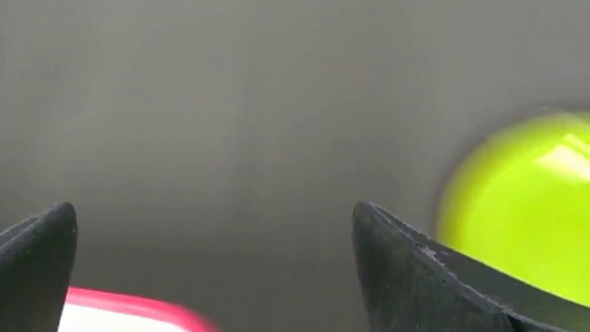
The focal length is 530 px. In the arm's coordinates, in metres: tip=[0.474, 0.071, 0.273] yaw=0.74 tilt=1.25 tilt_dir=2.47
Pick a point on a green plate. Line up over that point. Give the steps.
Green plate: pixel (552, 204)
Going straight down, the gripper lands at: (374, 280)
Error right in the image: about 0.114 m
Error up in the image: about 0.041 m
Image right, in the arm's axes = (cos(yaw), sin(yaw)) = (cos(0.74), sin(0.74)) = (0.738, 0.674)
Image up, in the arm's axes = (-sin(yaw), cos(yaw)) = (-0.674, 0.738)
Move = error right * image right + error up * image up = 0.114 * (0.738, 0.674) + 0.041 * (-0.674, 0.738) = (0.056, 0.107) m
Target = tip + move = (0.474, 0.071) + (0.056, 0.107) = (0.530, 0.178) m
Distance to move = sqrt(0.056^2 + 0.107^2) = 0.121 m
Already lined up (within 0.02 m)? 0.121 >= 0.02, so no
